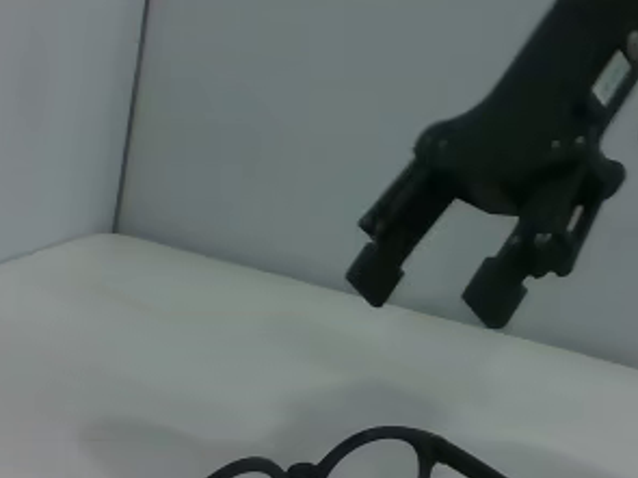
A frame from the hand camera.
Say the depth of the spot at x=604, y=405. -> 77.7 centimeters.
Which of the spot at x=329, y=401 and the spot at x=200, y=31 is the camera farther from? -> The spot at x=200, y=31.
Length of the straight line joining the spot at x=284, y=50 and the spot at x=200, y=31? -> 6.3 centimeters.
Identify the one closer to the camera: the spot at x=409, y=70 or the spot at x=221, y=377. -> The spot at x=221, y=377.
